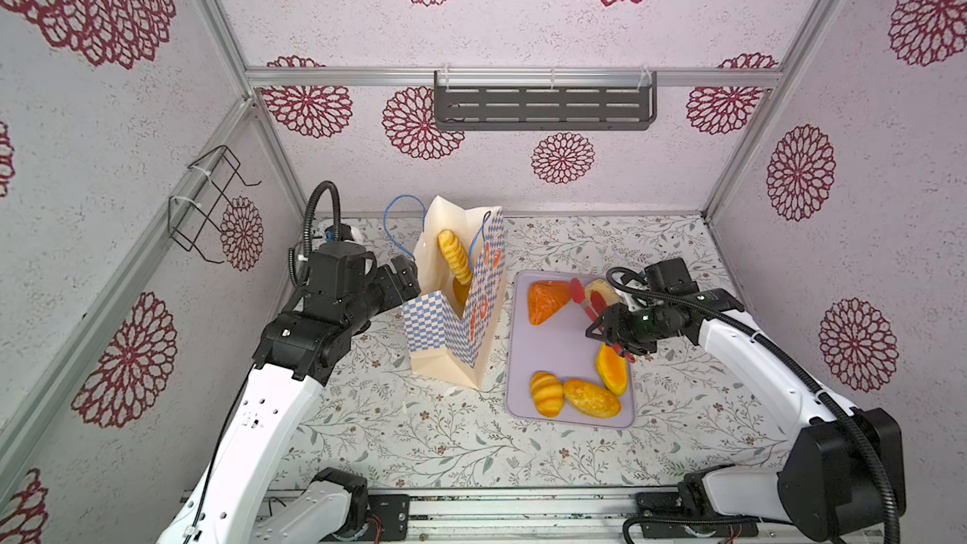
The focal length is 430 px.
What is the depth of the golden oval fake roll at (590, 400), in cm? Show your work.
Actual span ≈ 11.7 cm
Opposite edges: (562, 387), (619, 412)
Span in pixels = sqrt((619 - 562)^2 + (412 - 387)^2) = 62 px
Depth = focal length * actual span / span in pixels = 430 * 11.7 / 62 = 81.1 cm
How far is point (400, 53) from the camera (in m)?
0.924
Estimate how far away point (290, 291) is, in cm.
110.0
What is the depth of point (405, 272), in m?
0.642
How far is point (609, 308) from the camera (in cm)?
77.1
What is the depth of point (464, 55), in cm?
92.6
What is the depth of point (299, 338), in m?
0.470
